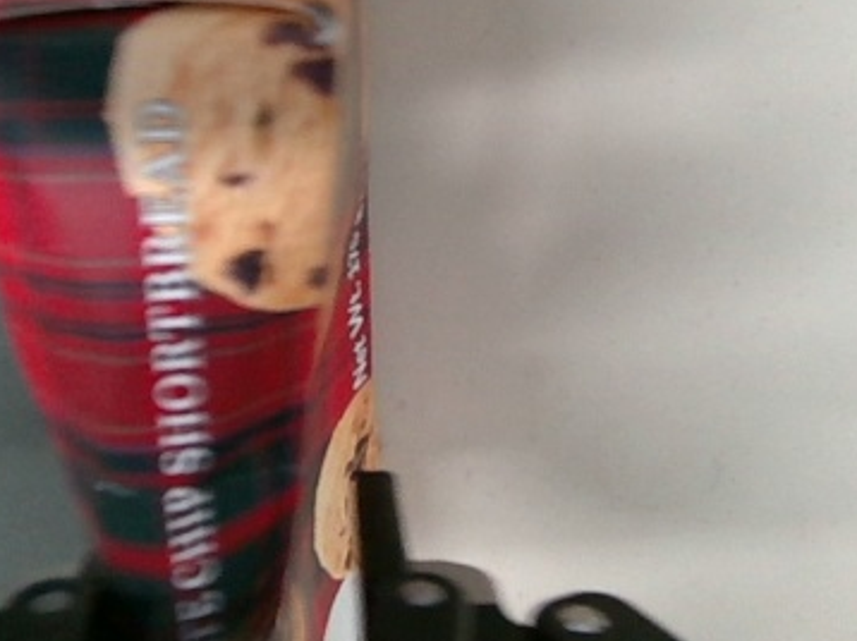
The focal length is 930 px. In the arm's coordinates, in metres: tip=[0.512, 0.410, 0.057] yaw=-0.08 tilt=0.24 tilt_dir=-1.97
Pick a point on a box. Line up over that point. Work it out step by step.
Box: at (195, 319)
Where the gripper would land: (251, 508)
Offset right in the image ≈ 0.004 m
Offset up in the image ≈ 0.066 m
Image right, in the arm's axes = (cos(yaw), sin(yaw)) = (cos(-0.08), sin(-0.08)) = (0.997, -0.080)
Image up, in the arm's axes = (-sin(yaw), cos(yaw)) = (0.080, 0.997)
Move = offset right * image right + offset up * image up = 0.004 * (0.997, -0.080) + 0.066 * (0.080, 0.997) = (0.009, 0.065) m
Goal = tip + move = (0.512, 0.410) + (0.009, 0.065) = (0.521, 0.475) m
Length of the move = sqrt(0.009^2 + 0.065^2) = 0.066 m
Lined up already (within 0.02 m)? 0.066 >= 0.02, so no
